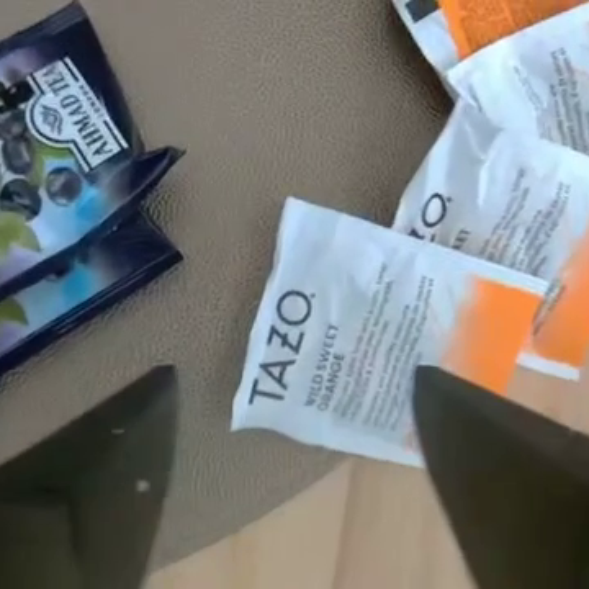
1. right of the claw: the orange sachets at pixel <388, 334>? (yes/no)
Yes.
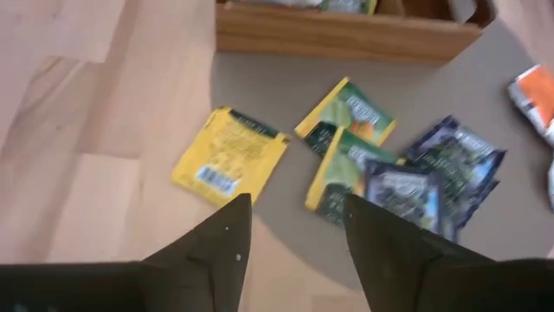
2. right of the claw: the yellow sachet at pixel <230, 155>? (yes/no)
No.
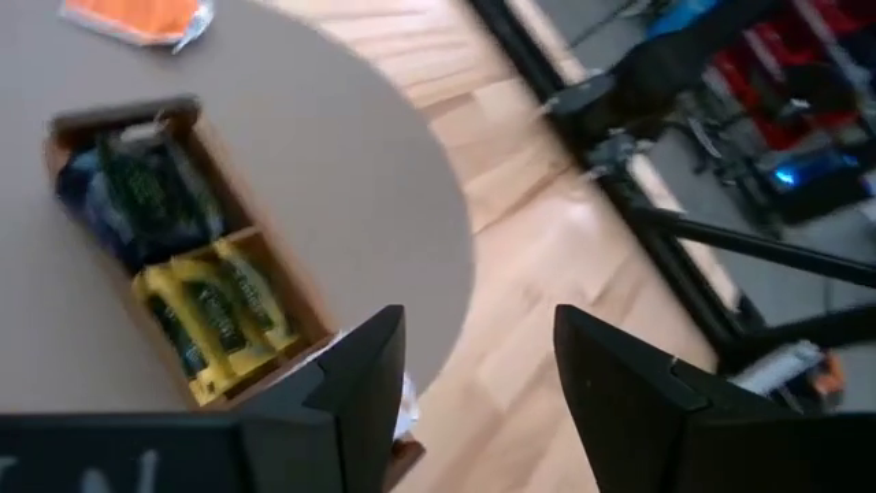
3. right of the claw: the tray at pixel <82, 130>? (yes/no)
No.
